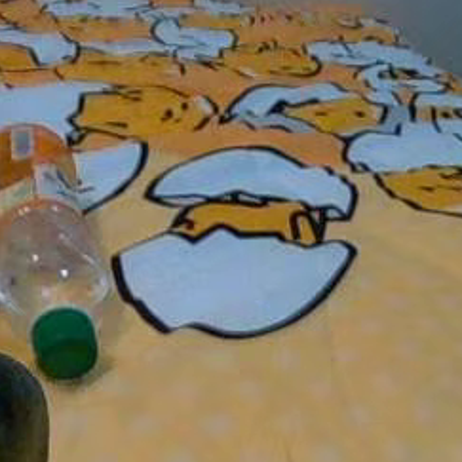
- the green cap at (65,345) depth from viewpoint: 31.4 cm
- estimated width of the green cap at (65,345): 2.5 cm
